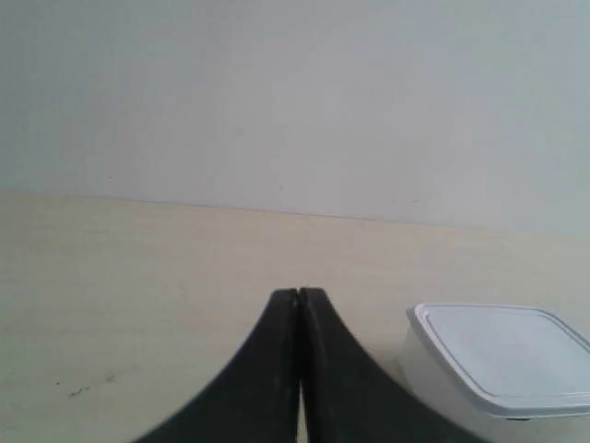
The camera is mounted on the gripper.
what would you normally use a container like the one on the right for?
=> it's normally used for storing things.
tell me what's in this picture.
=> a dark gripper reaches over a pale wooden surface with a white box-like container at the right and a plain wall behind.
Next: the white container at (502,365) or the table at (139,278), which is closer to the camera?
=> the white container
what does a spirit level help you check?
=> it helps you check whether a surface is perfectly horizontal or vertical.
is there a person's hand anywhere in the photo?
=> no, there's no hand in view.
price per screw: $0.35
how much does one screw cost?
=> one screw costs $0.35.
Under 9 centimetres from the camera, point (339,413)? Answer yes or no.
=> yes
